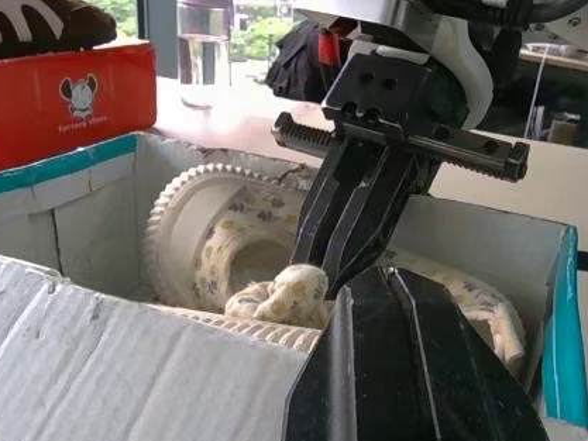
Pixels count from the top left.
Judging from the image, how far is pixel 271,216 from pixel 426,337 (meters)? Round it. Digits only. 0.18
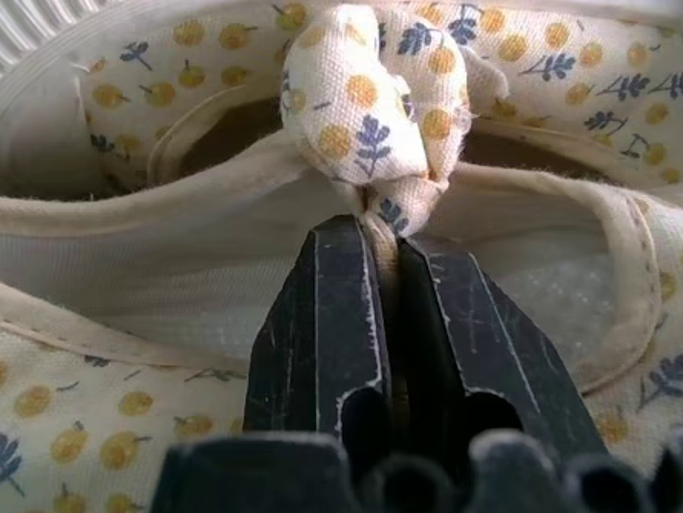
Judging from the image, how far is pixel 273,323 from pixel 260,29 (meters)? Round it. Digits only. 0.06
